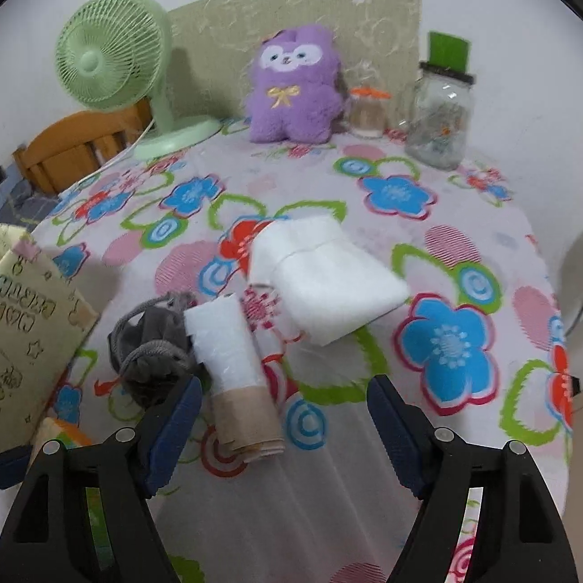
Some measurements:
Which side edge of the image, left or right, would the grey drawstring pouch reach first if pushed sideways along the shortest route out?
left
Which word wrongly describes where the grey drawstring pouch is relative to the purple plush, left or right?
right
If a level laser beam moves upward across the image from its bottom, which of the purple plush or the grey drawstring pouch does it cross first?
the grey drawstring pouch
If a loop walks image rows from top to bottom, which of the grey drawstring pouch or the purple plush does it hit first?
the purple plush
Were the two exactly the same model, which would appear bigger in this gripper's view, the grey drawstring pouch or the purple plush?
the grey drawstring pouch
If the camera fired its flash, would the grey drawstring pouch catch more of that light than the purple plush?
yes
